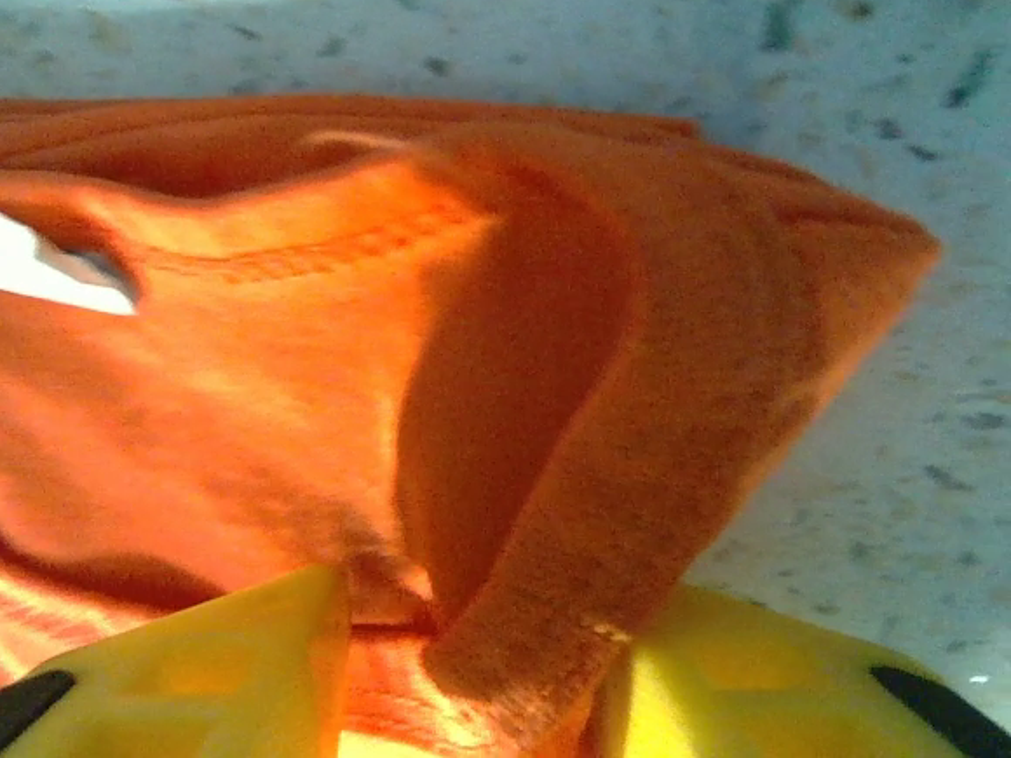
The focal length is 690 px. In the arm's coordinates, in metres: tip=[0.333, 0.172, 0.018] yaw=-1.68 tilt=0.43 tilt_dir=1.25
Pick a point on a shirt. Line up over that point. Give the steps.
Shirt: pixel (244, 358)
Going straight down, the gripper lands at: (465, 600)
Gap right in the picture ≈ -0.029 m
Gap up in the picture ≈ 0.033 m
Picture right, in the arm's axes = (cos(yaw), sin(yaw)) = (cos(-1.68), sin(-1.68)) = (-0.109, -0.994)
Picture up, in the arm's axes = (-sin(yaw), cos(yaw)) = (0.994, -0.109)
Move = gap right · picture right + gap up · picture up = -0.029 · (-0.109, -0.994) + 0.033 · (0.994, -0.109) = (0.036, 0.025) m
New position = tip + move = (0.333, 0.172) + (0.036, 0.025) = (0.369, 0.197) m
Length of the move = √(0.036² + 0.025²) = 0.044 m
Already lined up (within 0.02 m)? 0.044 ≥ 0.02, so no
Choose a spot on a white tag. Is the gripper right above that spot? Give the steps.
White tag: pixel (18, 251)
Going straight down, the gripper lands at: (465, 600)
Gap right in the picture ≈ -0.055 m
Gap up in the picture ≈ 0.047 m
Picture right, in the arm's axes = (cos(yaw), sin(yaw)) = (cos(-1.68), sin(-1.68)) = (-0.109, -0.994)
Picture up, in the arm's axes = (-sin(yaw), cos(yaw)) = (0.994, -0.109)
Move = gap right · picture right + gap up · picture up = -0.055 · (-0.109, -0.994) + 0.047 · (0.994, -0.109) = (0.053, 0.050) m
New position = tip + move = (0.333, 0.172) + (0.053, 0.050) = (0.386, 0.222) m
Length of the move = √(0.053² + 0.050²) = 0.073 m
Lined up (within 0.02 m)? 0.073 ≥ 0.02, so no
